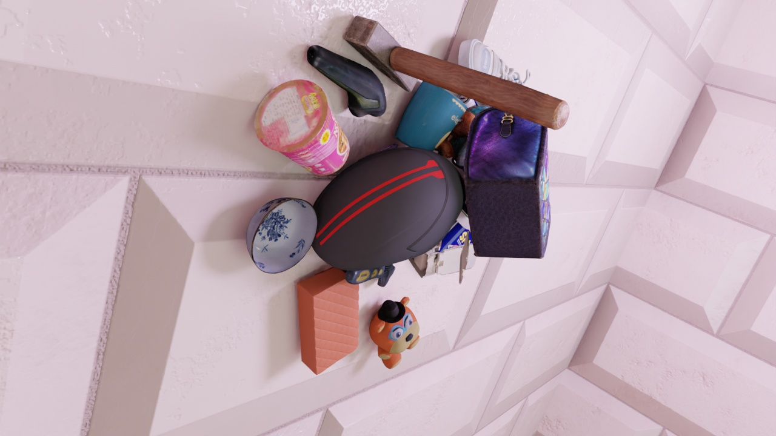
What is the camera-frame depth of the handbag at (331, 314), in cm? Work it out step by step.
Edge pixels: (326, 269), (332, 365)
Real size parallel to the image plane: about 16.4 cm
Size in pixels = sqrt((332 - 326)^2 + (365 - 269)^2) = 96 px
Focal length: about 560 px
Distance from the camera = focal length * real size / size in pixels = 560 * 16.4 / 96 = 95.7 cm
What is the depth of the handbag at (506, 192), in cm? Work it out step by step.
Edge pixels: (502, 111), (508, 258)
Real size parallel to the image plane: about 24.5 cm
Size in pixels = sqrt((508 - 502)^2 + (258 - 111)^2) = 147 px
Distance from the camera = focal length * real size / size in pixels = 560 * 24.5 / 147 = 93.3 cm
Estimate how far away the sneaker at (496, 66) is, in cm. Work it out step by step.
Edge pixels: (458, 50), (530, 74)
Real size parallel to the image plane: about 13.4 cm
Size in pixels = sqrt((530 - 458)^2 + (74 - 50)^2) = 76 px
Distance from the camera = focal length * real size / size in pixels = 560 * 13.4 / 76 = 98.7 cm
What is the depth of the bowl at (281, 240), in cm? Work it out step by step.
Edge pixels: (281, 197), (281, 272)
Real size parallel to the image plane: about 10.4 cm
Size in pixels = 272 - 197 = 75 px
Distance from the camera = focal length * real size / size in pixels = 560 * 10.4 / 75 = 77.7 cm
